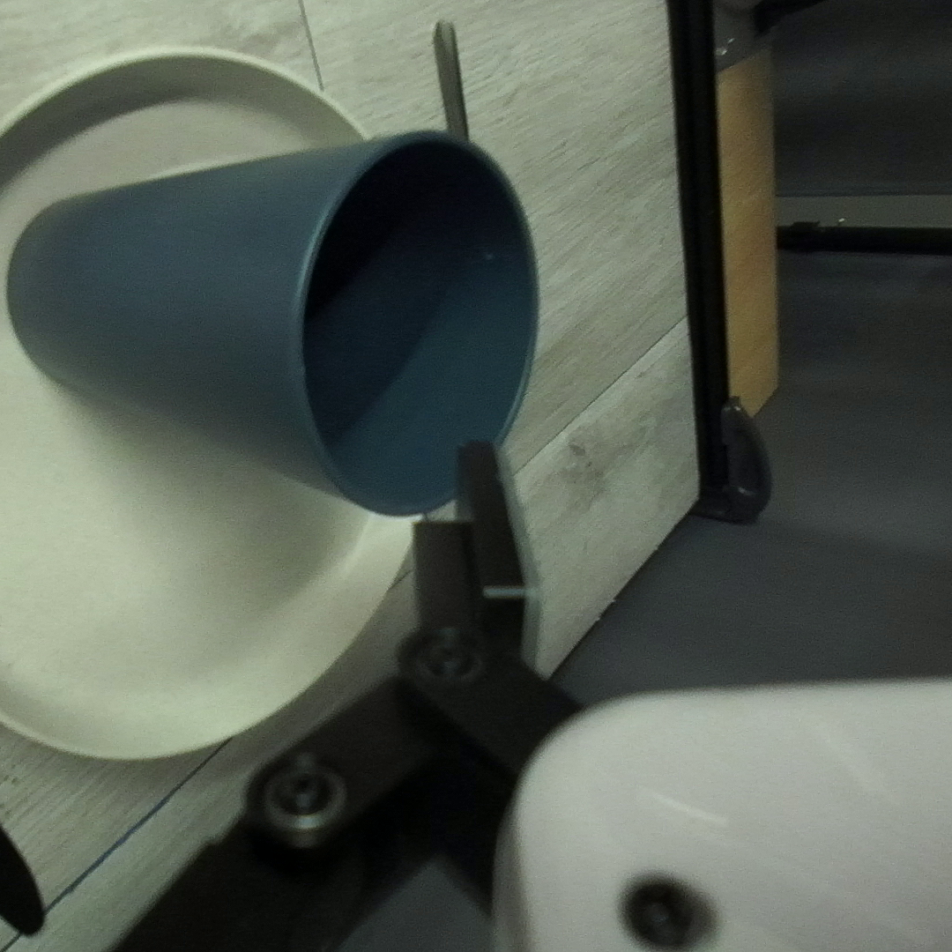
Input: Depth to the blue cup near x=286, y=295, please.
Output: Estimated at 0.195 m.
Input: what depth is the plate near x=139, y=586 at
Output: 0.356 m, roughly.
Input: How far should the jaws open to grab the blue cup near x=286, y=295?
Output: Something like 0.079 m.
